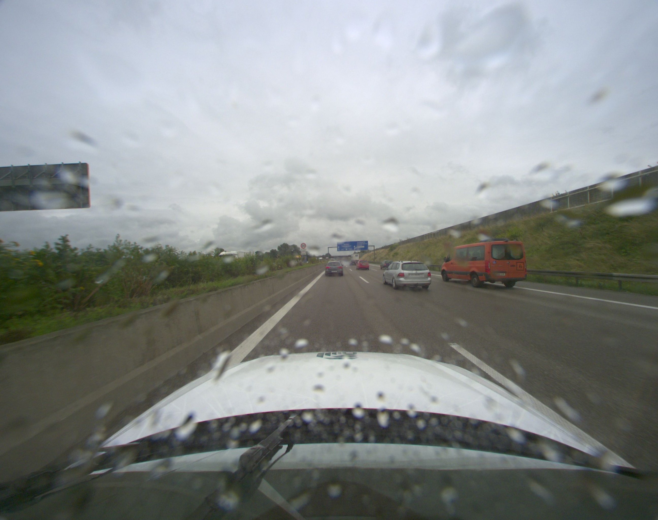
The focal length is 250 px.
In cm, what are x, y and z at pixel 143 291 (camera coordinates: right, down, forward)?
(-395, 68, 510)

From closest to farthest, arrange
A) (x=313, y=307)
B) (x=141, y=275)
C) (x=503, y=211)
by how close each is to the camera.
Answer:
(x=141, y=275)
(x=313, y=307)
(x=503, y=211)

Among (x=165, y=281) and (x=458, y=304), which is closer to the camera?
(x=165, y=281)

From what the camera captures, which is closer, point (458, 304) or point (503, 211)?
point (458, 304)

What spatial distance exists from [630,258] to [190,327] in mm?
23161

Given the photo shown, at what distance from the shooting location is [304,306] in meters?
8.17

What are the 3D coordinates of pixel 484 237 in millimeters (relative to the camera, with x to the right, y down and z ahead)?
(21907, -3076, 35608)

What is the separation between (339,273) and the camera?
21.7 meters

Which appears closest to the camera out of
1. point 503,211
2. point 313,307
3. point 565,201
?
point 313,307

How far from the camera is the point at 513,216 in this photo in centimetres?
3534

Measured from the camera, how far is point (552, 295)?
388 inches

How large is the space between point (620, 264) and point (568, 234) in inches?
308

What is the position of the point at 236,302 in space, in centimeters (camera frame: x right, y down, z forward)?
(-226, 100, 575)

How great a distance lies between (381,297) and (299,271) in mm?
7239

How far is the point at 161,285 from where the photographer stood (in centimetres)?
592

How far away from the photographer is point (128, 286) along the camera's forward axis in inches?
193

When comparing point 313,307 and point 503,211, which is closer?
point 313,307

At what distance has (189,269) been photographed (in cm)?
694

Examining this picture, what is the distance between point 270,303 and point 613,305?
10.8 m

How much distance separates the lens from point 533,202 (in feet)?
104

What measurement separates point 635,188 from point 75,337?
3407 centimetres

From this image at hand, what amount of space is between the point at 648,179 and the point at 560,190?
1279 centimetres

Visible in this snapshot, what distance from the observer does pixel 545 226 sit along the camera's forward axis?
84.2 feet
